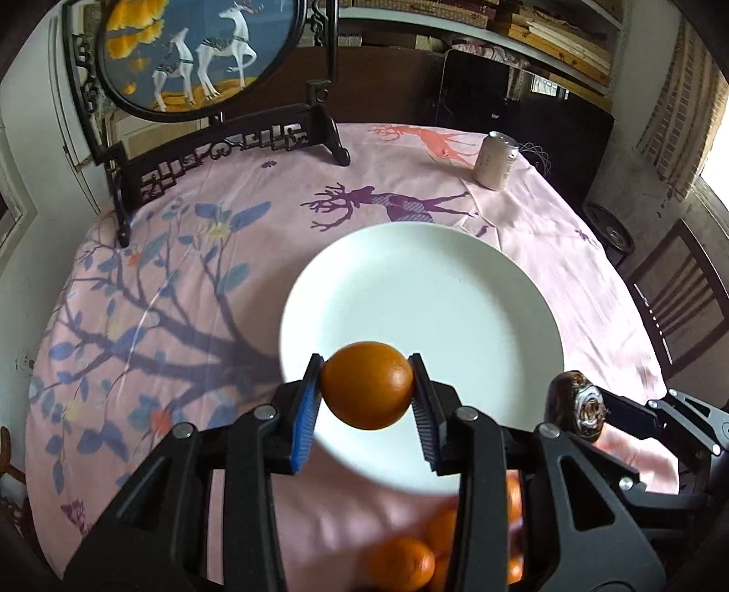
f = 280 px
Compute the depth of the spot at (210, 101) in camera coordinates.

0.289 metres.

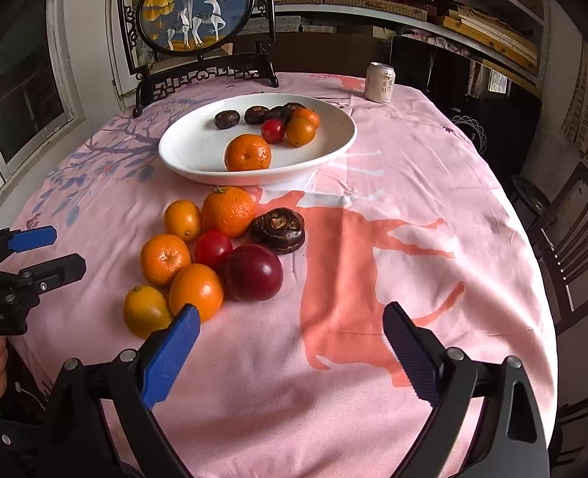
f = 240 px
Compute the depth of the spot at (437, 161) in camera coordinates.

0.272 metres.

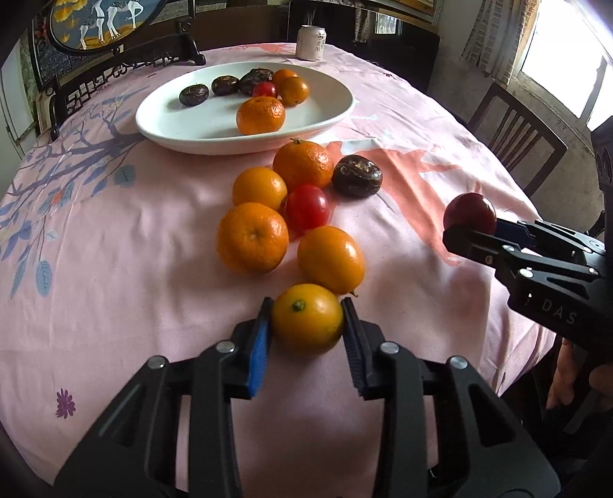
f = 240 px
Compute the depth of the spot at (460, 78) in camera coordinates.

0.975 metres.

